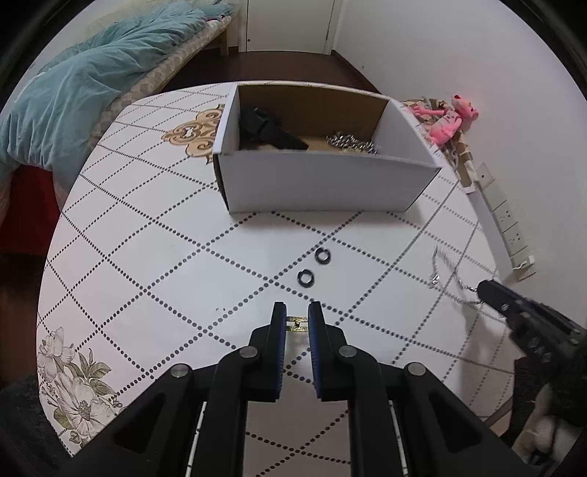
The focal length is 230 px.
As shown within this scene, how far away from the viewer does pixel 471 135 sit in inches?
23.40

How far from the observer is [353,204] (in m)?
0.20

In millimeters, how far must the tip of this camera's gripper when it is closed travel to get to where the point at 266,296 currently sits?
41

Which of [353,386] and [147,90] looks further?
[147,90]

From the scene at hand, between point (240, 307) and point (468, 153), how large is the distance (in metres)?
0.94

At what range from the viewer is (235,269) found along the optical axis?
0.17m

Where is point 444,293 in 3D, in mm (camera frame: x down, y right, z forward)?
(43, 146, 182)

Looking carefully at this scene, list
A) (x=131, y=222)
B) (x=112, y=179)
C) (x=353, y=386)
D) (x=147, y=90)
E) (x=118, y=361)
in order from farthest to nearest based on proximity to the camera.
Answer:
(x=147, y=90), (x=112, y=179), (x=131, y=222), (x=118, y=361), (x=353, y=386)

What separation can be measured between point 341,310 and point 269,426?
0.345 feet

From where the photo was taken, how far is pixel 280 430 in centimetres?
12.2

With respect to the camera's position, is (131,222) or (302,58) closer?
(131,222)

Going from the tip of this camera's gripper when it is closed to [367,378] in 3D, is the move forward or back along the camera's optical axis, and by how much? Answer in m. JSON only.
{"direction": "back", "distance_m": 0.068}

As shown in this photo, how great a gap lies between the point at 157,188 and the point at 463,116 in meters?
0.98

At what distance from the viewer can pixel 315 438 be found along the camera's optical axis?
121mm

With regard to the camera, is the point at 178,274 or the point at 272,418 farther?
the point at 178,274

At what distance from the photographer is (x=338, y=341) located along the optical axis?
0.09 meters

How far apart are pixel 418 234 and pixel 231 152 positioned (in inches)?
7.52

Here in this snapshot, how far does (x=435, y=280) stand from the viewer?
7.37 inches

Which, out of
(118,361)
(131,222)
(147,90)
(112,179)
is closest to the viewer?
(118,361)

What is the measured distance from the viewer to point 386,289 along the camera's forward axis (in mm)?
178

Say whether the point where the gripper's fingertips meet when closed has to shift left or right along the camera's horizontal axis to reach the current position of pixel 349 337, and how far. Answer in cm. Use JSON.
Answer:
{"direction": "right", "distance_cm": 4.1}

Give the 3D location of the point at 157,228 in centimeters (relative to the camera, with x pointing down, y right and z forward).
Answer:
(-1.9, -12.6, 17.8)

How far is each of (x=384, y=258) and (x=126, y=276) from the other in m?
0.23

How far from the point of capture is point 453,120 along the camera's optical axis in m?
0.58

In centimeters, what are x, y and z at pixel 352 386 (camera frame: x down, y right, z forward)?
(4.6, 1.9, 6.3)

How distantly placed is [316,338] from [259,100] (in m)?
0.23

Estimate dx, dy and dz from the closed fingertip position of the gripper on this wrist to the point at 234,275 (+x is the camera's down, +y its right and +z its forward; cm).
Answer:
(-1.5, -4.7, 3.9)
